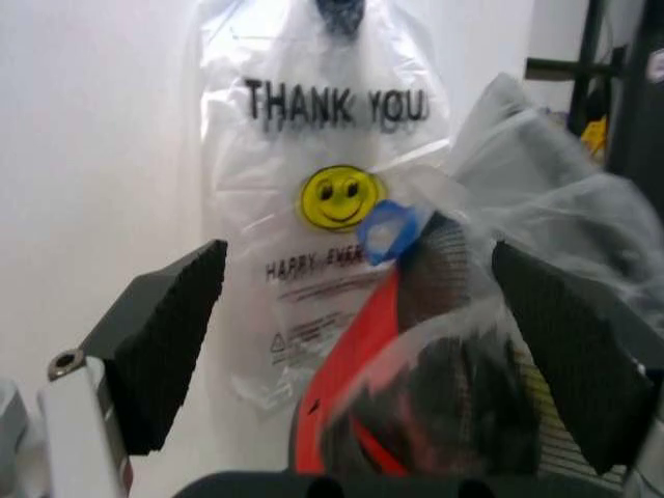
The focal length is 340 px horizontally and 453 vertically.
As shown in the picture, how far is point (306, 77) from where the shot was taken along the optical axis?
0.38m

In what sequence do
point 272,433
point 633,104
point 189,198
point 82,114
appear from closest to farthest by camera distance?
point 82,114
point 189,198
point 272,433
point 633,104

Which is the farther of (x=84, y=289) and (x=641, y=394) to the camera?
(x=84, y=289)

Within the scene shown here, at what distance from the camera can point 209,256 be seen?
11.4cm

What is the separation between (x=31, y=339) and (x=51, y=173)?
11.7 centimetres

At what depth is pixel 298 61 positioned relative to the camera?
14.53 inches

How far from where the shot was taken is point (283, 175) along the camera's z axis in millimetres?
376

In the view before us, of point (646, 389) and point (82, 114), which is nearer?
point (646, 389)

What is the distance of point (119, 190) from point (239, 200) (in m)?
0.11

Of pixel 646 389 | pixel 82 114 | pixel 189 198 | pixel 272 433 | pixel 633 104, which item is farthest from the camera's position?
pixel 633 104

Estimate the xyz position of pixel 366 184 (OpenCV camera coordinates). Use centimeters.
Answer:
(4.8, -6.5, 43.4)

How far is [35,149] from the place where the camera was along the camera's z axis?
0.28m

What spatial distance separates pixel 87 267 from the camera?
0.32 metres

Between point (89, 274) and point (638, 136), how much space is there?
3.036ft

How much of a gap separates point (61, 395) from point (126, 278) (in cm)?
31.6

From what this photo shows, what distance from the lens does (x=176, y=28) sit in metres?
0.32

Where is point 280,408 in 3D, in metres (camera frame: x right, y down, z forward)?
(-0.057, 0.136, 0.389)

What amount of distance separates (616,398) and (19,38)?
15.49 inches

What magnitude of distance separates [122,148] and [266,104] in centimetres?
14.2

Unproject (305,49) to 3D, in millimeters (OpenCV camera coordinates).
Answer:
(-27, -168, 372)

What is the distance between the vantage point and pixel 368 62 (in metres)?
0.41

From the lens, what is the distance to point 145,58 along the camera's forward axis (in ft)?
1.03

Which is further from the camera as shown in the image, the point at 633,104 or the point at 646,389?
the point at 633,104
